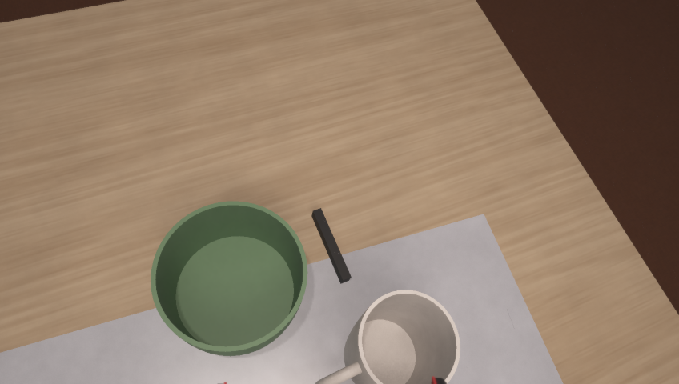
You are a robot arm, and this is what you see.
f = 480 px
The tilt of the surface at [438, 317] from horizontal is 89°.
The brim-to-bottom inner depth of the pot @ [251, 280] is 7.8 centimeters.
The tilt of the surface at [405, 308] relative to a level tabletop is 88°.
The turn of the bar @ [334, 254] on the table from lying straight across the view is 67°.
